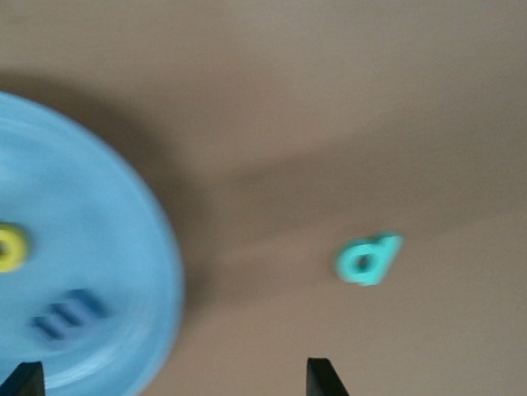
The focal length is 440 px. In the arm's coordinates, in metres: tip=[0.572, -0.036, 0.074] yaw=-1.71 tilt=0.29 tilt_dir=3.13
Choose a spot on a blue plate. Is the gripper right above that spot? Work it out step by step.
Blue plate: pixel (135, 208)
Going straight down, the gripper lands at: (179, 283)
Offset right in the image: about -0.020 m
Offset up in the image: about 0.037 m
Image right, in the arm's axes = (cos(yaw), sin(yaw)) = (cos(-1.71), sin(-1.71)) = (-0.139, -0.990)
Image up, in the arm's axes = (-sin(yaw), cos(yaw)) = (0.990, -0.139)
Move = offset right * image right + offset up * image up = -0.020 * (-0.139, -0.990) + 0.037 * (0.990, -0.139) = (0.039, 0.015) m
New position = tip + move = (0.572, -0.036) + (0.039, 0.015) = (0.611, -0.021) m
Distance to move = sqrt(0.039^2 + 0.015^2) = 0.042 m
Lined up (within 0.02 m)? 0.042 >= 0.02, so no
